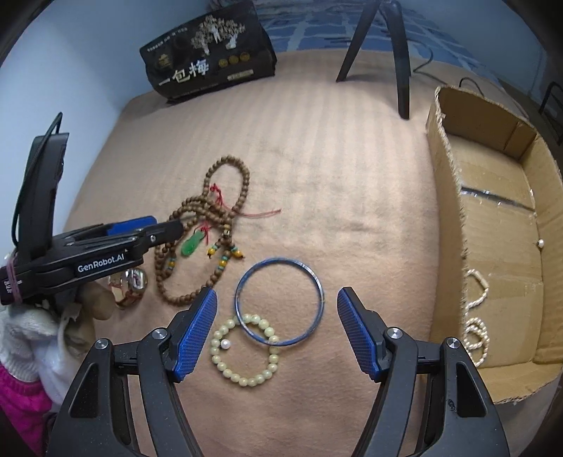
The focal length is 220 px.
The range from the camera to the spot at (156, 201) is 10 inches.
The image puts the spot at (431, 308) at a depth of 5 inches.
In the comparison between the spot at (397, 172) and the spot at (238, 386), the closer to the camera is the spot at (238, 386).
The 3D distance between the spot at (109, 184) and the spot at (373, 289) comes to 17 inches.
As the crow flies, the spot at (156, 201) to the spot at (238, 386) is 9 inches.
In this image, the depth of the spot at (308, 338) is roughly 6 inches.
